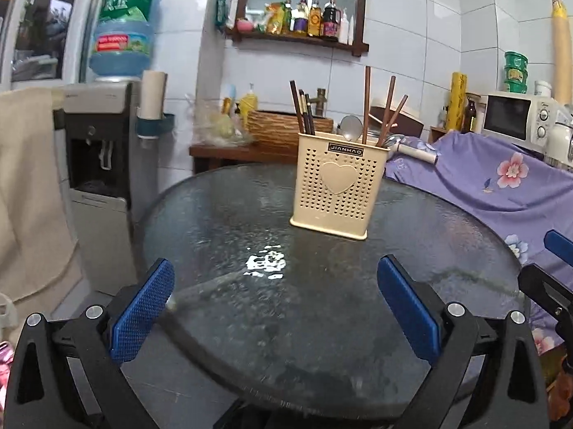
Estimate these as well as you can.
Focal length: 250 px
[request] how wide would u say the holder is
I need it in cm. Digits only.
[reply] 12.8
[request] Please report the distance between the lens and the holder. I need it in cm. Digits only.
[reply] 38.4
